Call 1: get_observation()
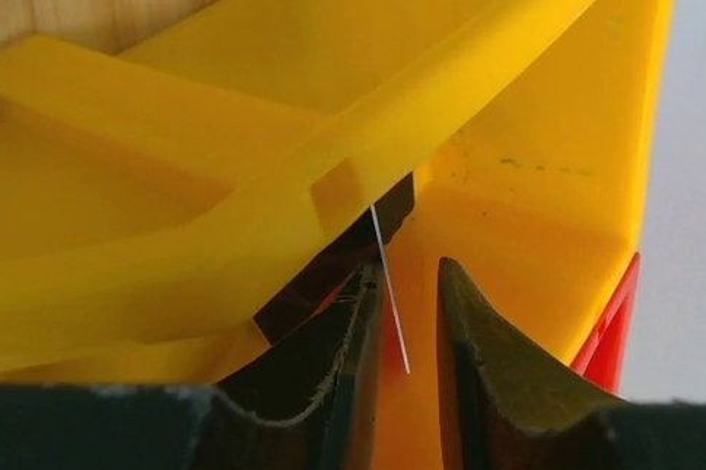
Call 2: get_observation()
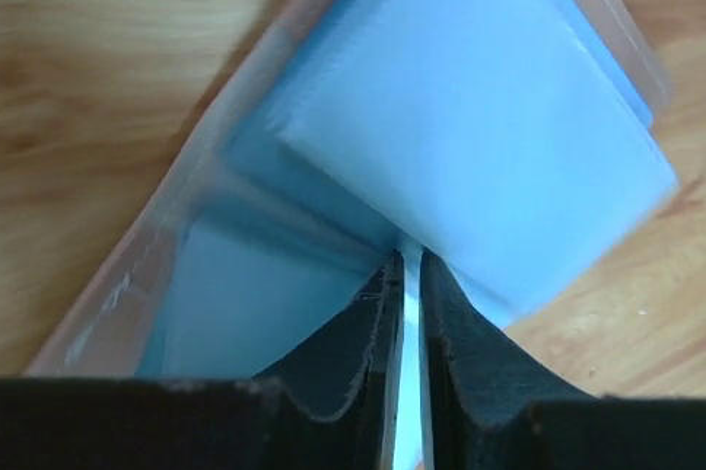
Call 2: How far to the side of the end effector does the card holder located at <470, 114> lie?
right by 0.013 m
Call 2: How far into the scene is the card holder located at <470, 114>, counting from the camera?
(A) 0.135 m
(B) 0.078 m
A
